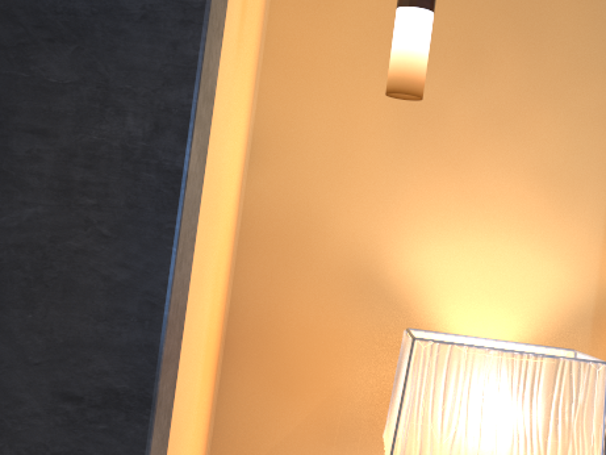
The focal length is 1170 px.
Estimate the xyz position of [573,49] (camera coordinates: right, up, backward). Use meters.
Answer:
(0.77, 0.51, -3.29)

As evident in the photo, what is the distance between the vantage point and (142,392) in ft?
6.78

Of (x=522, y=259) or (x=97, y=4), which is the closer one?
(x=97, y=4)

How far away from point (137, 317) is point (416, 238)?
1.37 meters

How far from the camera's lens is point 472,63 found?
3.30m

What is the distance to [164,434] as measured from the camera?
7.25 ft

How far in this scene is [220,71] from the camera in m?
2.58

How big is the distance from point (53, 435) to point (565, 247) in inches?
67.4

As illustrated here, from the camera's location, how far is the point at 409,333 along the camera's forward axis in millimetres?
2910

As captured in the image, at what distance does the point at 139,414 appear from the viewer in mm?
2066

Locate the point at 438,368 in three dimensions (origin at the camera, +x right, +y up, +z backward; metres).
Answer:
(0.32, -0.33, -2.70)

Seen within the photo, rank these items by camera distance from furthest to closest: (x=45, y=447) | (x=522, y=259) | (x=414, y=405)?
(x=522, y=259) → (x=414, y=405) → (x=45, y=447)

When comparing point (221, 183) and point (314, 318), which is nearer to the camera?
point (221, 183)

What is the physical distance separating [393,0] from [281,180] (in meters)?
0.60

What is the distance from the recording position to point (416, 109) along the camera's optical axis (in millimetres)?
3306

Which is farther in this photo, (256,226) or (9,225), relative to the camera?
(256,226)

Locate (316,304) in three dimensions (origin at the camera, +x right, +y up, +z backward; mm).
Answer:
(38, -218, -3302)

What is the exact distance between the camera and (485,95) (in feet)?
10.8

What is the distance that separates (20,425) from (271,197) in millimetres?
1377

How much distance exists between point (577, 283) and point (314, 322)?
0.75 meters

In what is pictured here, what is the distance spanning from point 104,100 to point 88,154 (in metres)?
0.10

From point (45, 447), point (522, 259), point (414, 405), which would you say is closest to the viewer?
point (45, 447)

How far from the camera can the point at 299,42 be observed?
3330 mm
